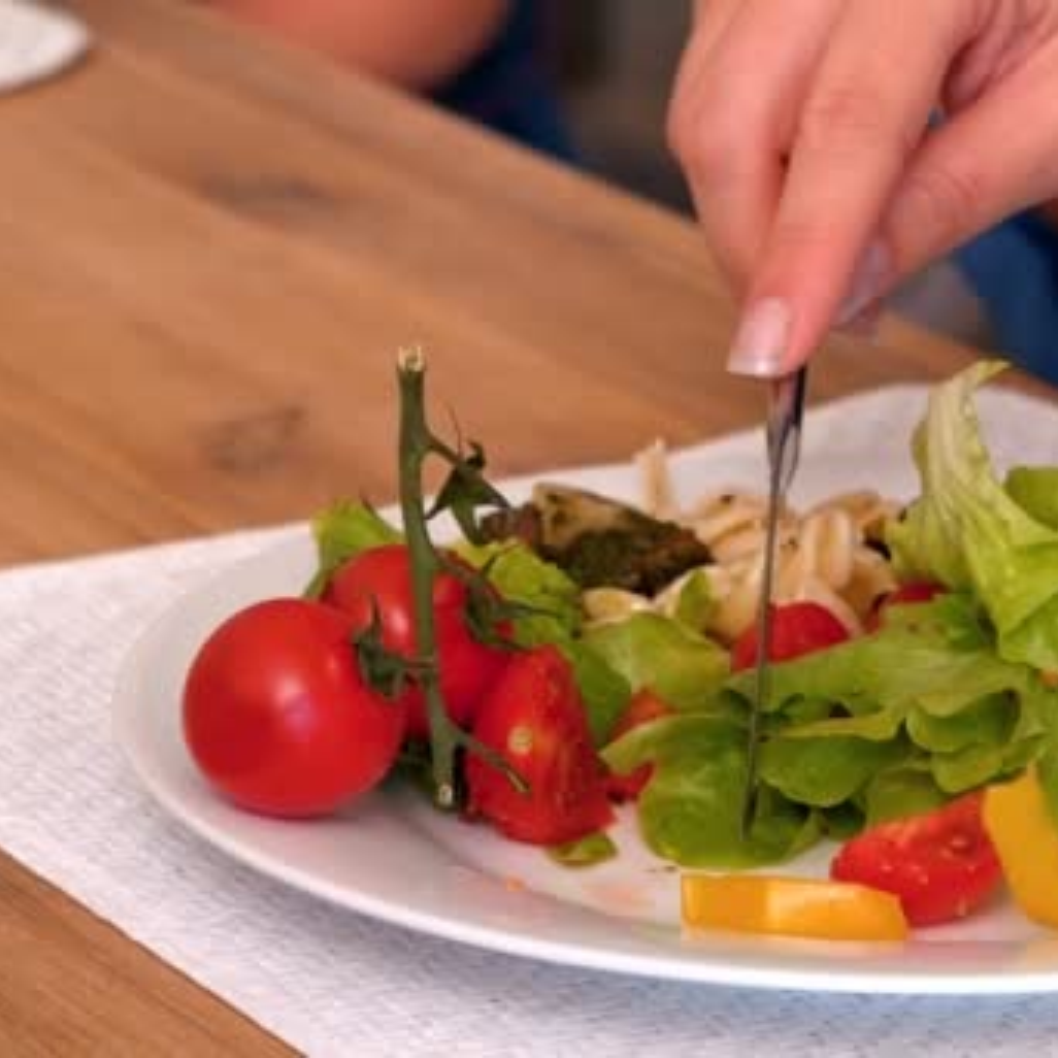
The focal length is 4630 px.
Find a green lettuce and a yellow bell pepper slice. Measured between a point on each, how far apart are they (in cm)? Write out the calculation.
Green lettuce: pixel (914, 669), depth: about 82.9 cm
Yellow bell pepper slice: pixel (793, 907), depth: about 77.4 cm
Difference across the image: about 4.4 cm
Depth difference = 82.9 - 77.4 = 5.5 cm
Total distance = sqrt(difference across the image^2 + depth difference^2) = sqrt(4.4^2 + 5.5^2) = 7.0 cm
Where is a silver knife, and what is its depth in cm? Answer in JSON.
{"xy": [781, 487], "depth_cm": 85.4}
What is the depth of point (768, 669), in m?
0.837
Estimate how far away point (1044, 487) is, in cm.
87.0
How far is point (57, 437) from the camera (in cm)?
102.4
